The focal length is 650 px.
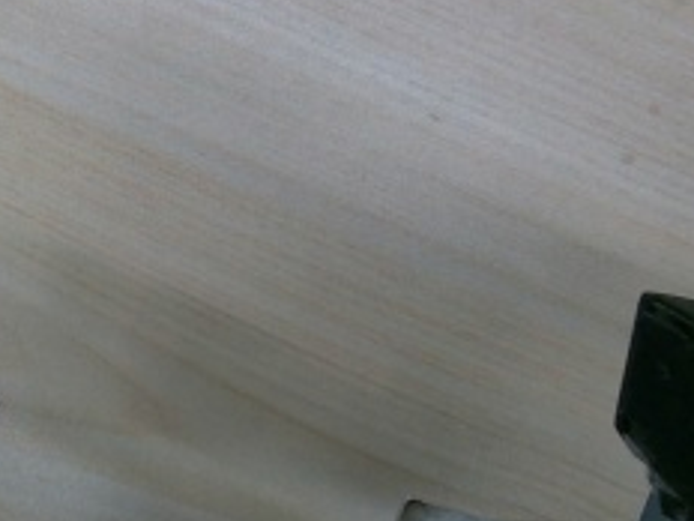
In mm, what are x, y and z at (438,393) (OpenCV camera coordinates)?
(17, 26, 130)

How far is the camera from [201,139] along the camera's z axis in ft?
0.408

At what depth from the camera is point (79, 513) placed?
0.117 m

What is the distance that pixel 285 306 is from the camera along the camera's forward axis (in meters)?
0.126

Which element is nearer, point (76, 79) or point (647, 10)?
point (76, 79)

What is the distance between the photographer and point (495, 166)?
0.443ft

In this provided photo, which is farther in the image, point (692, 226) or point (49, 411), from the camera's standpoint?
point (692, 226)

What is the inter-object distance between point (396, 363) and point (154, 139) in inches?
2.52

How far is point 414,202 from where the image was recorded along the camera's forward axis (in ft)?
0.432

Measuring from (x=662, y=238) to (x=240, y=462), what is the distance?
0.094m

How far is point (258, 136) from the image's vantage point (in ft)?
0.415

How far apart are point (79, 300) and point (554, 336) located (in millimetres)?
93

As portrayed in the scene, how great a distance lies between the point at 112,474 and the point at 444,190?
85 mm

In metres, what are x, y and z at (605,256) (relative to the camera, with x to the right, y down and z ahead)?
(0.050, -0.001, 0.138)

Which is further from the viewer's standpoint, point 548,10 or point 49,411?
point 548,10

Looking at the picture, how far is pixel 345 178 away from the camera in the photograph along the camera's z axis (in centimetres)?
12.9

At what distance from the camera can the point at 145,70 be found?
0.404 feet

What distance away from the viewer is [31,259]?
0.384ft

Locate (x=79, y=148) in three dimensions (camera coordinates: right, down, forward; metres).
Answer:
(-0.052, -0.022, 0.120)
